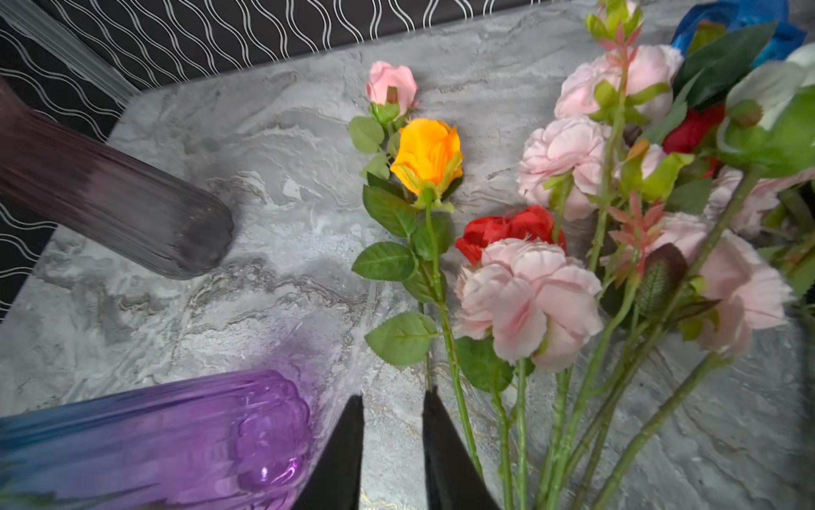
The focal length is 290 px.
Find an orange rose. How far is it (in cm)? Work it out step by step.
Position in the image: (428, 152)
Endpoints: (398, 150), (461, 165)
Apparent size = sqrt((461 - 398)^2 + (165 - 150)^2) = 65 px
True size: about 5.8 cm
Depth = focal length * true size / apparent size = 290 * 5.8 / 65 = 25.9 cm
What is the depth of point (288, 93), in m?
0.427
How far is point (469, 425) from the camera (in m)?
0.203
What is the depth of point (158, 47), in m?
0.527
